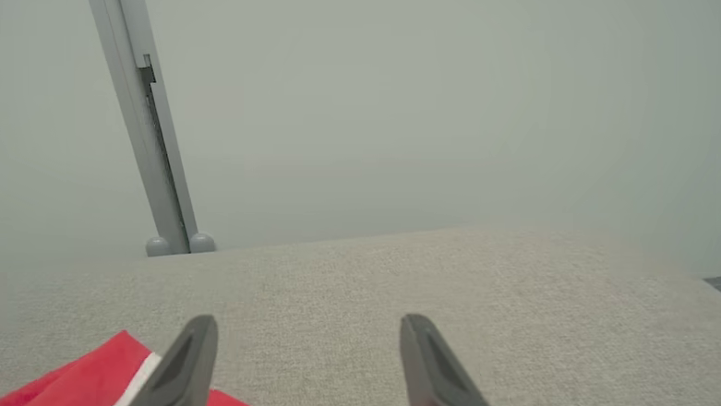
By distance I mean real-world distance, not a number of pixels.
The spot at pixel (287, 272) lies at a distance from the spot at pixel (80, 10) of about 47.8 centimetres.
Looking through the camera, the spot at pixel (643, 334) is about 27.9 centimetres away.
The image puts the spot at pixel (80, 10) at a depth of 58.3 centimetres.
